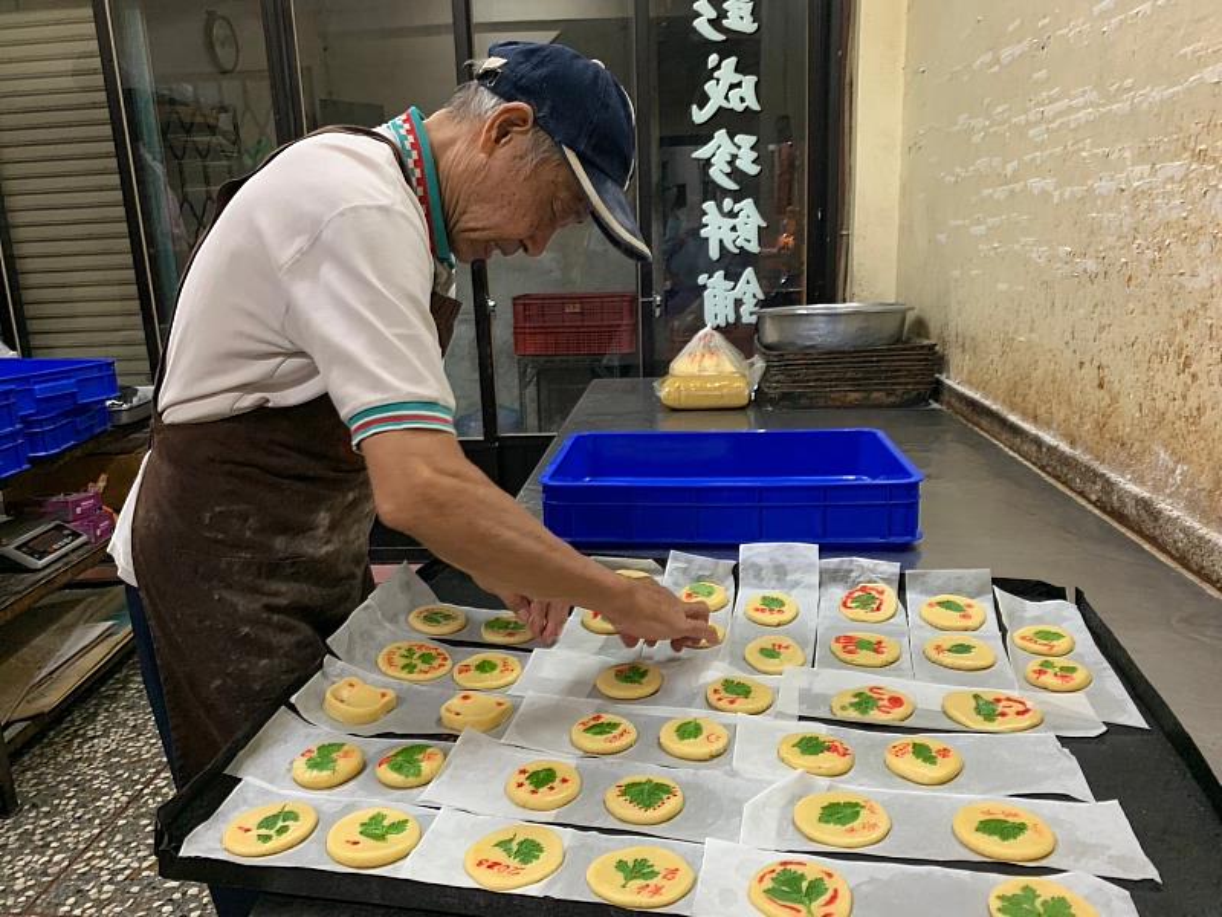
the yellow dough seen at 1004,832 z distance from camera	1.00 m
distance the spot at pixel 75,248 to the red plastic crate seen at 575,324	1.63 m
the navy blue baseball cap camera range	1.18 m
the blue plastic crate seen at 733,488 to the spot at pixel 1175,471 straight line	0.55 m
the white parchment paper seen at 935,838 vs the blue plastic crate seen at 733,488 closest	The white parchment paper
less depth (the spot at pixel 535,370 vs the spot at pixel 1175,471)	The spot at pixel 1175,471
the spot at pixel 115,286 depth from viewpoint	3.90 m
